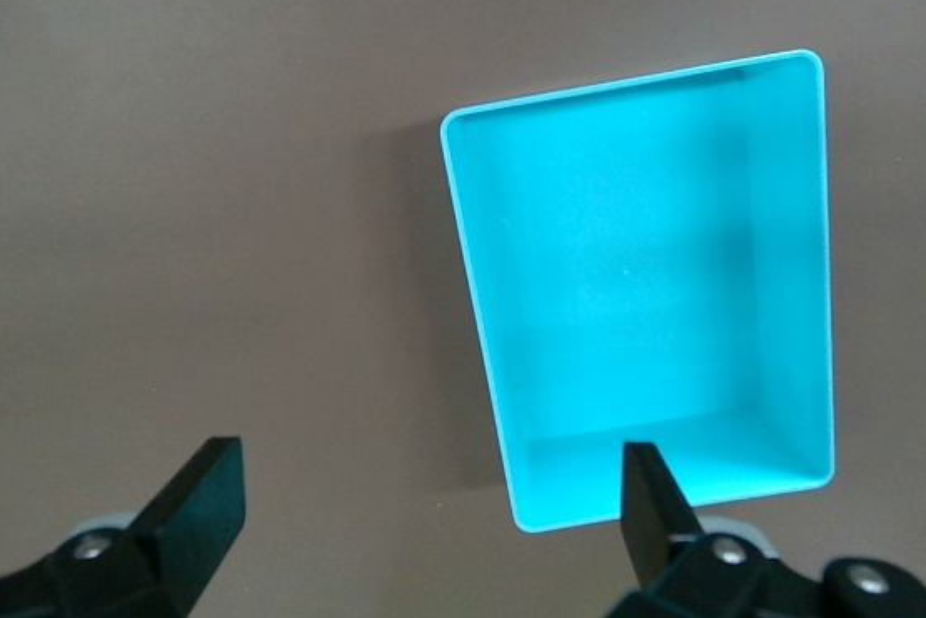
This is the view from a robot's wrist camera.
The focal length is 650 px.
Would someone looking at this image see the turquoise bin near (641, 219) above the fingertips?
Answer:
Yep.
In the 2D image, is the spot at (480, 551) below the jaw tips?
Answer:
Yep.
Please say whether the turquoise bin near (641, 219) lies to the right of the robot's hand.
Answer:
Yep.
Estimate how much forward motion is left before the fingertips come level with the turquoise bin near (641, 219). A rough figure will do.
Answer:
36 cm.
